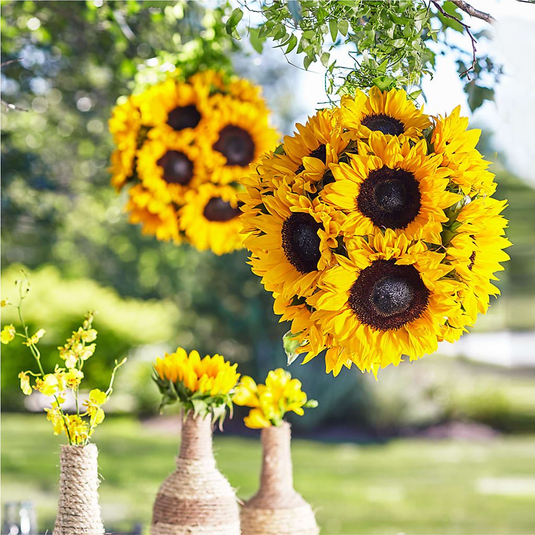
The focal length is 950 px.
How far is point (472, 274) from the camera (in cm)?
101.7
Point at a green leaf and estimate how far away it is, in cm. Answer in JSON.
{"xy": [290, 347], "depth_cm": 108.8}
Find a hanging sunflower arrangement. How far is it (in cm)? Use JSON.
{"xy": [375, 230], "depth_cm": 99.7}
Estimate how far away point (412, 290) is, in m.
1.007
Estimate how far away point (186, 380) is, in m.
1.338
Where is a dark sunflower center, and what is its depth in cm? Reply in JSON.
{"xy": [387, 295], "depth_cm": 100.3}
